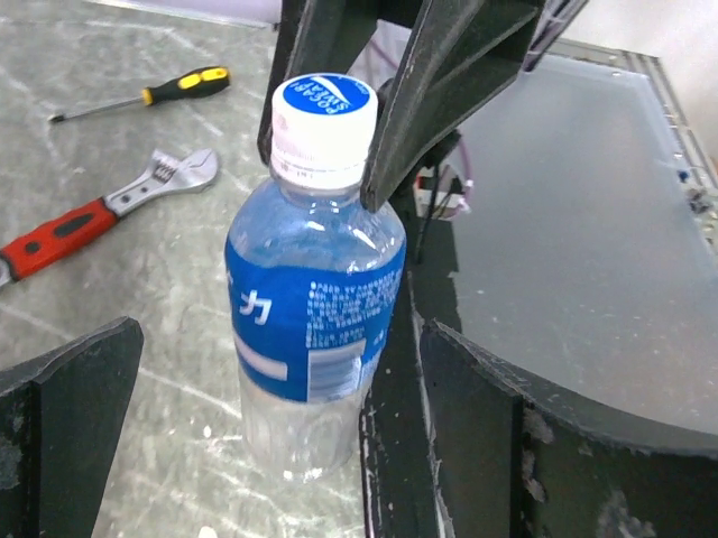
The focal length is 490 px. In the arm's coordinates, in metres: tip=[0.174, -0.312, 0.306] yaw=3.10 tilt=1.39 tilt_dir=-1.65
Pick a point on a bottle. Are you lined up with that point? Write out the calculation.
Bottle: pixel (314, 251)
Where the gripper would land if lowered vertically: (270, 347)
Gap right in the image ~ 0.009 m
Gap up in the image ~ 0.020 m
Image right, in the arm's axes = (cos(yaw), sin(yaw)) = (cos(3.10), sin(3.10)) = (-0.999, 0.042)
Image up, in the arm's axes = (-sin(yaw), cos(yaw)) = (-0.042, -0.999)
Move = gap right * image right + gap up * image up = 0.009 * (-0.999, 0.042) + 0.020 * (-0.042, -0.999) = (-0.010, -0.020) m
New position = tip + move = (0.174, -0.312) + (-0.010, -0.020) = (0.164, -0.332) m
Distance to move = sqrt((-0.010)**2 + (-0.020)**2) = 0.022 m
Lined up (within 0.02 m)? 0.022 >= 0.02, so no
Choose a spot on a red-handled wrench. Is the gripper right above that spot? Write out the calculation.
Red-handled wrench: pixel (172, 176)
Where the gripper would land if lowered vertically: (270, 347)
Gap right in the image ~ -0.077 m
Gap up in the image ~ 0.267 m
Image right, in the arm's axes = (cos(yaw), sin(yaw)) = (cos(3.10), sin(3.10)) = (-0.999, 0.042)
Image up, in the arm's axes = (-sin(yaw), cos(yaw)) = (-0.042, -0.999)
Move = gap right * image right + gap up * image up = -0.077 * (-0.999, 0.042) + 0.267 * (-0.042, -0.999) = (0.066, -0.270) m
New position = tip + move = (0.174, -0.312) + (0.066, -0.270) = (0.240, -0.582) m
Distance to move = sqrt(0.066**2 + (-0.270)**2) = 0.278 m
Lined up (within 0.02 m)? 0.278 >= 0.02, so no
